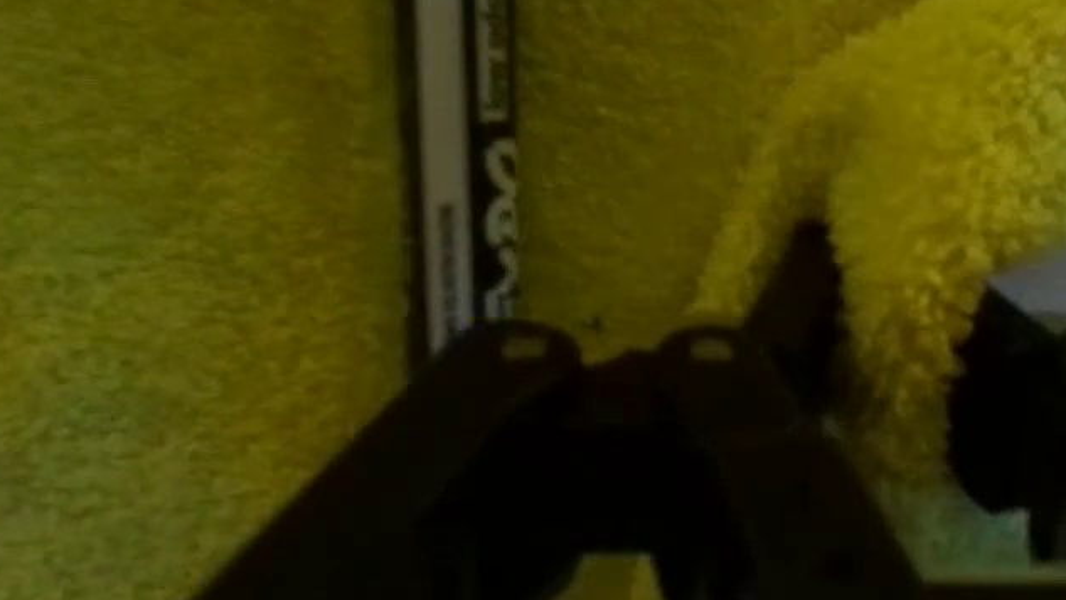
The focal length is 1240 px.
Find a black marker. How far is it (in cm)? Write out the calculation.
Pixel: (453, 83)
Edges: (409, 87), (512, 87)
Span in pixels = 512 - 409 = 103 px
Real span ≈ 1.5 cm
Depth = focal length · real span / span in pixels = 1240 · 1.5 / 103 = 18.1 cm
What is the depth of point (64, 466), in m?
0.204
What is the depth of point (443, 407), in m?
0.115
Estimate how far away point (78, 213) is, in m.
0.199
